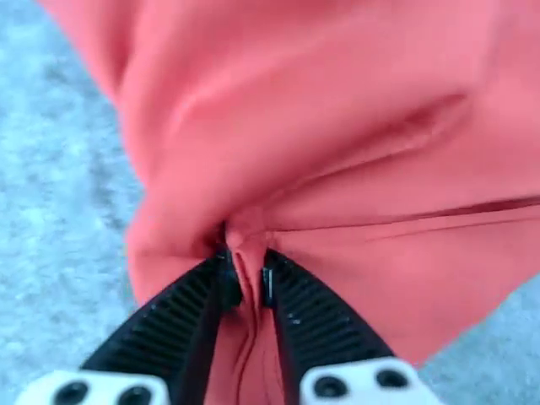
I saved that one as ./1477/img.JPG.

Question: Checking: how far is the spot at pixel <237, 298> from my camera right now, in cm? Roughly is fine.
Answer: 12 centimetres.

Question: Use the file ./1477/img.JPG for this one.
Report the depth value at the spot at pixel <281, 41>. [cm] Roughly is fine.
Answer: 13 centimetres.

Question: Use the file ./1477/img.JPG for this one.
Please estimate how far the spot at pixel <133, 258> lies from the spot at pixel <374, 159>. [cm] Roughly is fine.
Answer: 9 centimetres.

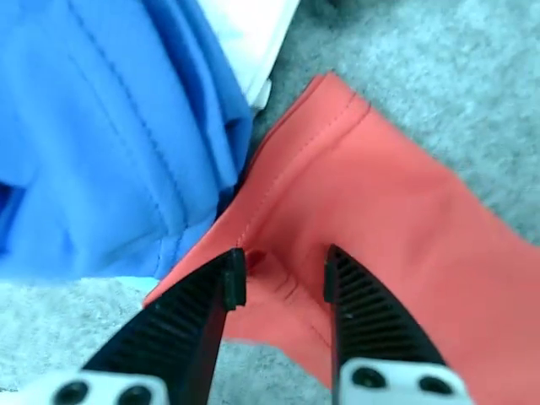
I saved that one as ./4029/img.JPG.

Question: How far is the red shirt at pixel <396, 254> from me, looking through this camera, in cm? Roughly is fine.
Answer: 15 centimetres.

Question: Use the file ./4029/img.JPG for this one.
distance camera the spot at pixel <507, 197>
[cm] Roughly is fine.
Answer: 14 centimetres.

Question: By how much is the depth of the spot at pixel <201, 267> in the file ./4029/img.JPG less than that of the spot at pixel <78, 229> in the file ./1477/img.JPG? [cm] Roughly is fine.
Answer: 2 centimetres.

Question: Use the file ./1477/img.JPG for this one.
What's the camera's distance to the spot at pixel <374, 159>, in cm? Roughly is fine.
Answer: 14 centimetres.

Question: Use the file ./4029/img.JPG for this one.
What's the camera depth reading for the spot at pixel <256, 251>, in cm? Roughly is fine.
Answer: 14 centimetres.

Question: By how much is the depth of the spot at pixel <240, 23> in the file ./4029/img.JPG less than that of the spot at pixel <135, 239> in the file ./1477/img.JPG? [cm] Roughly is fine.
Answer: 5 centimetres.

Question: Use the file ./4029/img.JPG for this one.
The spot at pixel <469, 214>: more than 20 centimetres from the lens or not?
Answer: No.

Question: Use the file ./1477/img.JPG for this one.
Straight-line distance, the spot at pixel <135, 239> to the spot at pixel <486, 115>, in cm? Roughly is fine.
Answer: 13 centimetres.

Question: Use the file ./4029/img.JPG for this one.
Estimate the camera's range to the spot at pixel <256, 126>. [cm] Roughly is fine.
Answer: 14 centimetres.

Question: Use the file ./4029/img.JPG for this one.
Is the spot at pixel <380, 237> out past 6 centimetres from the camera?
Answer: Yes.

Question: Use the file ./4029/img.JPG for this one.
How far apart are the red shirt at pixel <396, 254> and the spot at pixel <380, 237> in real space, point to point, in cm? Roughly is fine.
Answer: 1 centimetre.

